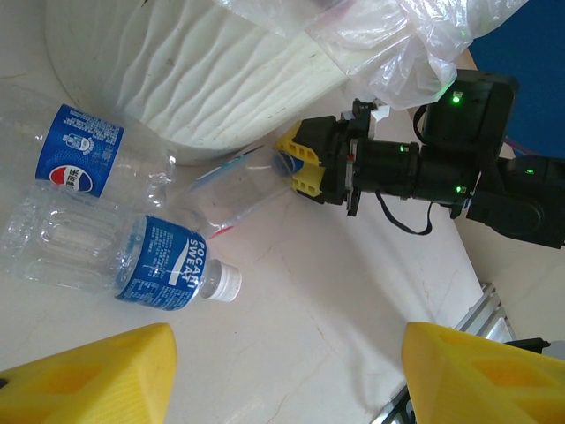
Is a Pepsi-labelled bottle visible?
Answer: Yes.
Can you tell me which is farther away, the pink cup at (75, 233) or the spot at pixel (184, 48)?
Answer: Pink cup not visible.
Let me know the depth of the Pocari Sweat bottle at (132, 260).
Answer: 22.5 cm.
